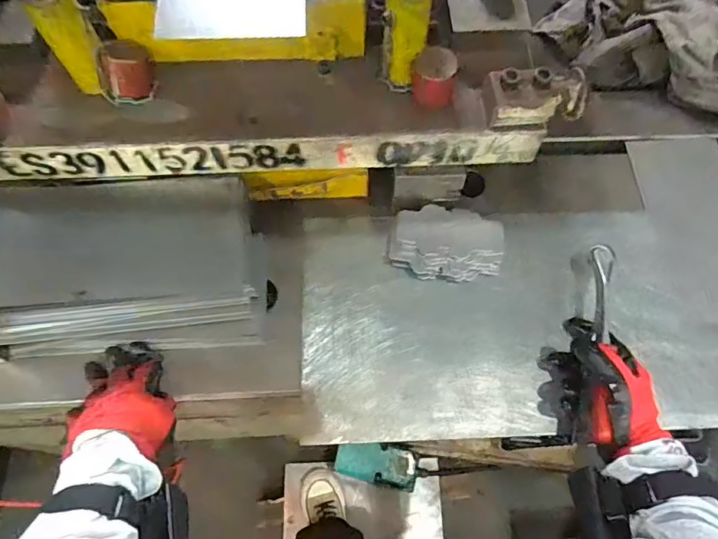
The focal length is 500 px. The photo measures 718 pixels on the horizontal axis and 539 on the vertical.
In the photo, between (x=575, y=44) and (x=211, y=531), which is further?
(x=211, y=531)

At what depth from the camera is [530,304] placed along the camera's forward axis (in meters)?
0.551

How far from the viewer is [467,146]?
0.509m

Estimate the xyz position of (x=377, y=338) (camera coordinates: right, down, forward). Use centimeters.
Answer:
(2.1, 7.6, 53.7)

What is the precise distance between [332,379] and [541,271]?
267 mm

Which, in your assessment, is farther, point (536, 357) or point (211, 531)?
point (211, 531)

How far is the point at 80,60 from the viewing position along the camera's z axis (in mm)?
475

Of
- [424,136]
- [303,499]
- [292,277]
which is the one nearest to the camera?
[424,136]

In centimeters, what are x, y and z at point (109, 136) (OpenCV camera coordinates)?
(-24.5, -12.9, 51.4)

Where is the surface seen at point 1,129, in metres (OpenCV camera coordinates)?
(-0.327, -0.125, 0.483)

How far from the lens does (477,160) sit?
0.525m

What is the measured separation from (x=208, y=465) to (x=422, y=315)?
125.0cm

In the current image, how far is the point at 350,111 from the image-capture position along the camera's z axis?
505 mm

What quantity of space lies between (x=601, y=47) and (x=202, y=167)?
539 millimetres

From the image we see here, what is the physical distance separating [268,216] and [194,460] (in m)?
1.167

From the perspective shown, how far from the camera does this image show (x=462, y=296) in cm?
55.3

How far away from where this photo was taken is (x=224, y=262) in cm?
53.0

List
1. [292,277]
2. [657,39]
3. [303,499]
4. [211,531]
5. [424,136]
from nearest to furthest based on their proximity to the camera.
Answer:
[424,136]
[292,277]
[657,39]
[303,499]
[211,531]

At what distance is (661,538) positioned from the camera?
13.84 inches

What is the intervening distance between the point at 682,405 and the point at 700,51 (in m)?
0.436

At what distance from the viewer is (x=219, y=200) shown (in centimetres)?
52.9

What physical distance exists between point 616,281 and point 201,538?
137.4cm

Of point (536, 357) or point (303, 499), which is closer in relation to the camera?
point (536, 357)
